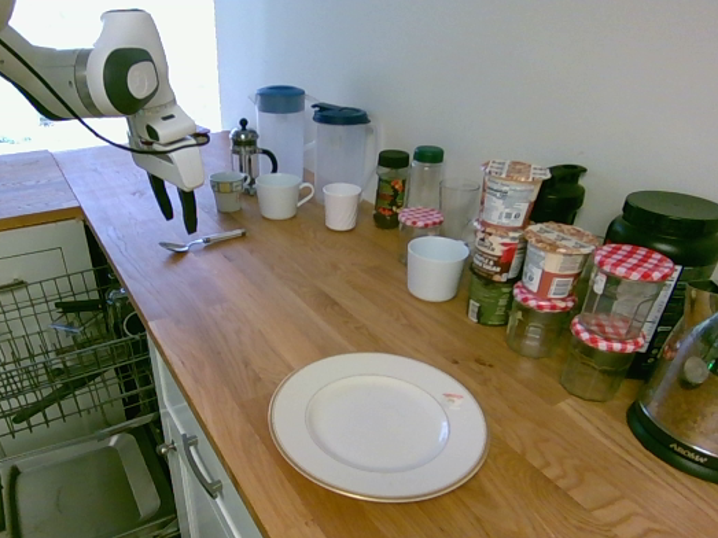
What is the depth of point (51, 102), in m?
0.750
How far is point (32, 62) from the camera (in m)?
0.718
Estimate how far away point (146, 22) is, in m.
0.760
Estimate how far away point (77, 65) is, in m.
0.714
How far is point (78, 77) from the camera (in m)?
0.714
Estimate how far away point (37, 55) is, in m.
0.727
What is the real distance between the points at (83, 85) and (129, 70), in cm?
6.7
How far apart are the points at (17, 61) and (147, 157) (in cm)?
25.9
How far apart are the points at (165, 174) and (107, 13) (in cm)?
24.2
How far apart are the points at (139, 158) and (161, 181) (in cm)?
5.5
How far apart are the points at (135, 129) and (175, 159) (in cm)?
9.0
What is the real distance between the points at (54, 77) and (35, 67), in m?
0.027
